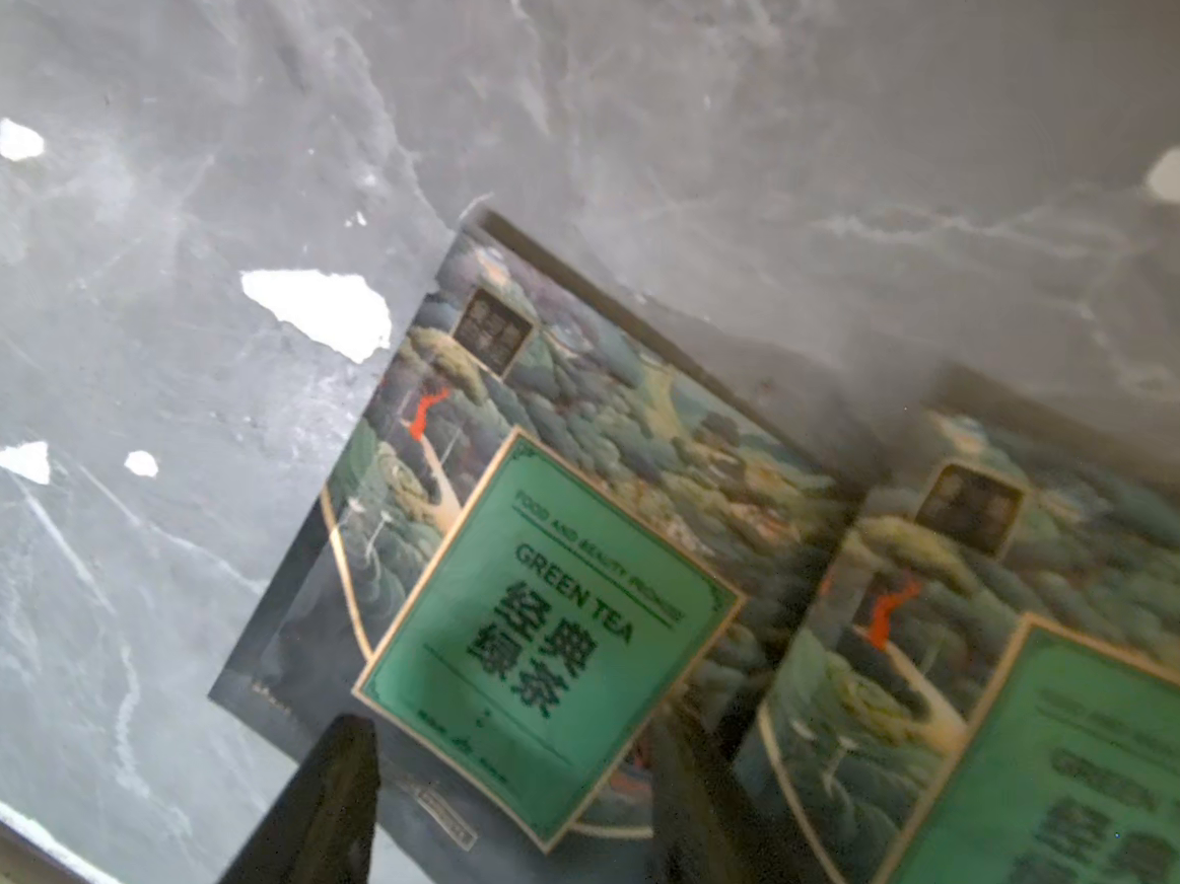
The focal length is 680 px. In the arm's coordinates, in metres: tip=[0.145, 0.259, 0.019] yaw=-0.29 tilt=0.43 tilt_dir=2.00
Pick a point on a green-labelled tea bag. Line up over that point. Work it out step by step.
Green-labelled tea bag: pixel (547, 594)
Going straight down, the gripper lands at: (521, 718)
Gap right in the image ≈ 0.004 m
Gap up in the image ≈ 0.019 m
Image right, in the arm's axes = (cos(yaw), sin(yaw)) = (cos(-0.29), sin(-0.29)) = (0.958, -0.286)
Image up, in the arm's axes = (-sin(yaw), cos(yaw)) = (0.286, 0.958)
Move = gap right * image right + gap up * image up = 0.004 * (0.958, -0.286) + 0.019 * (0.286, 0.958) = (0.009, 0.017) m
Target = tip + move = (0.145, 0.259) + (0.009, 0.017) = (0.154, 0.276) m
Length of the move = sqrt(0.009^2 + 0.017^2) = 0.019 m
Lined up already (within 0.02 m)? 0.019 < 0.02, so yes
